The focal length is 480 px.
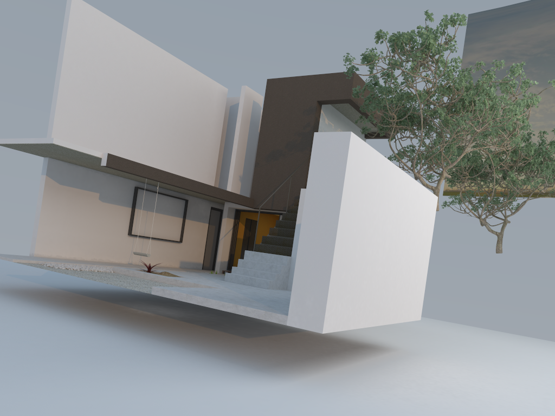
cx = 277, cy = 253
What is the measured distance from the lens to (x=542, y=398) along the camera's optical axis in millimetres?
6698

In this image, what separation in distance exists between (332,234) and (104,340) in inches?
133

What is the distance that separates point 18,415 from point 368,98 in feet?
31.8

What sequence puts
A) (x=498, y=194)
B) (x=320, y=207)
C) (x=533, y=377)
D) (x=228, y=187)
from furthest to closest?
(x=498, y=194) > (x=228, y=187) > (x=533, y=377) > (x=320, y=207)

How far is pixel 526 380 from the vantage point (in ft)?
26.0

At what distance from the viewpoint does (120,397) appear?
4265 millimetres

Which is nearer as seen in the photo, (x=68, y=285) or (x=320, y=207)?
(x=320, y=207)

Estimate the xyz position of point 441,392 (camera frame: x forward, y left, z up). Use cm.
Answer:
(620, -213, -181)

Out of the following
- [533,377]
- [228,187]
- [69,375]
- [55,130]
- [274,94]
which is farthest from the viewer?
[228,187]

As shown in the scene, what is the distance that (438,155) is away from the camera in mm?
12122

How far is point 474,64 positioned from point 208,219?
1590cm

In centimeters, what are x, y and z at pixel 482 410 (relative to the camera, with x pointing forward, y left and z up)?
(562, -241, -185)

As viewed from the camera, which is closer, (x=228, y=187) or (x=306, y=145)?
(x=306, y=145)

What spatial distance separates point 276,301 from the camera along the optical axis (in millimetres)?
7423

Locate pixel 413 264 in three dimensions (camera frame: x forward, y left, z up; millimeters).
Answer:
(8263, -2354, -188)

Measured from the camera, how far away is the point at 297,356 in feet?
23.6

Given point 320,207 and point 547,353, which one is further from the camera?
point 547,353

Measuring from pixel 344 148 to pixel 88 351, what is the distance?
3.87 meters

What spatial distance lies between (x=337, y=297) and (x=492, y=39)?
21.7 metres

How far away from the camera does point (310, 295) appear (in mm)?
5632

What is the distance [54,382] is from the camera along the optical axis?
4.44 m

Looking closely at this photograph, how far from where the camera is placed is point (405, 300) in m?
8.11

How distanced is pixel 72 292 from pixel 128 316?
9.57 ft
